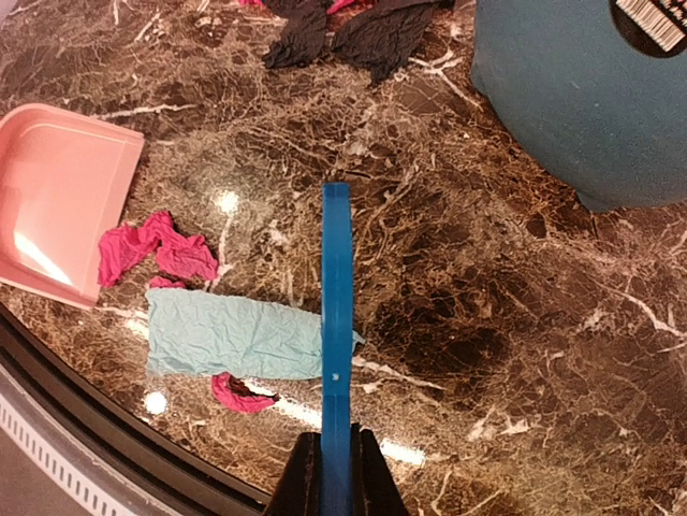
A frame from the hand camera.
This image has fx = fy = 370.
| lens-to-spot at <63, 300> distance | 232 mm |
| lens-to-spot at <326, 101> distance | 251 mm |
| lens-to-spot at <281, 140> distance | 251 mm |
